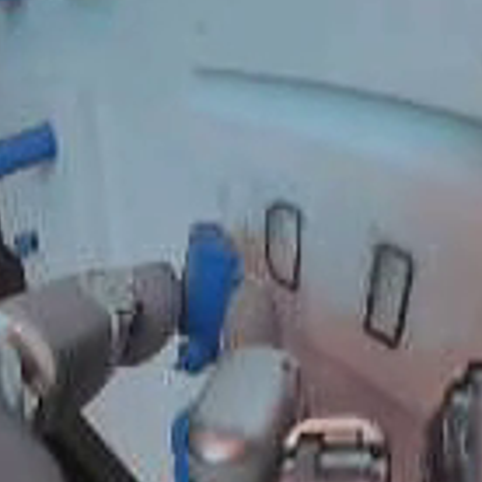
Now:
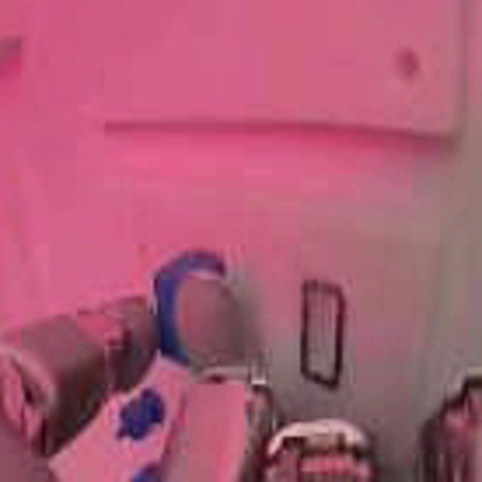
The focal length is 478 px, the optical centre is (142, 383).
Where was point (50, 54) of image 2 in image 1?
out of view
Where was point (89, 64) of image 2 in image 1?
[186, 9]
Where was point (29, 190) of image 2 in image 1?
[109, 121]
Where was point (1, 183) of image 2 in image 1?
[80, 110]
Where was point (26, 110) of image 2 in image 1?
[114, 43]
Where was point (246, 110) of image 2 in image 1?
[340, 77]
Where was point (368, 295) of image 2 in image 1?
[435, 266]
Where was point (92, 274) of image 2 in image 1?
[166, 209]
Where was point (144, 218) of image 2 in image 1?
[227, 163]
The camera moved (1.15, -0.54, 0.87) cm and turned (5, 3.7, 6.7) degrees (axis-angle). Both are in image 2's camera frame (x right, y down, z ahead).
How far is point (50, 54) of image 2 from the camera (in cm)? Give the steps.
Match in image 1: out of view, so can't triangulate
Estimated depth ≈ 15.1 cm
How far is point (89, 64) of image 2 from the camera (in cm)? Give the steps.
Match in image 1: (186, 9)
Lens distortion: too large to triangulate
Estimated depth ≈ 13.8 cm
